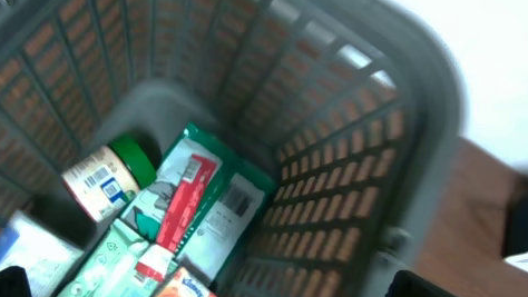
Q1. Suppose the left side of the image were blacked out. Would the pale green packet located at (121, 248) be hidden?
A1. yes

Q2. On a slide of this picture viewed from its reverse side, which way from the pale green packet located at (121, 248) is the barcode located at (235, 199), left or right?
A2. left

